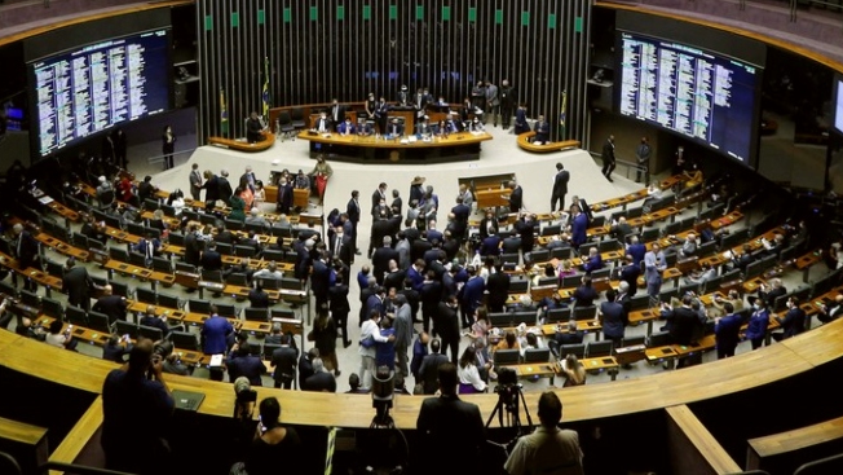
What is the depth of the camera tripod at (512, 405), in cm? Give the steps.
Edges: (485, 423), (533, 423)
Physical size ≈ 28.4 cm
Apparent size = 533 - 485 = 48 px
Focal length ≈ 1110 px
Depth = focal length × physical size / apparent size = 1110 × 28.4 / 48 = 656.8 cm
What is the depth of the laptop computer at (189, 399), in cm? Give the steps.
Edges: (170, 392), (204, 397)
Physical size ≈ 21.1 cm
Apparent size = √((204 - 170)² + (397 - 392)²) = 34 px
Depth = focal length × physical size / apparent size = 1110 × 21.1 / 34 = 688.9 cm
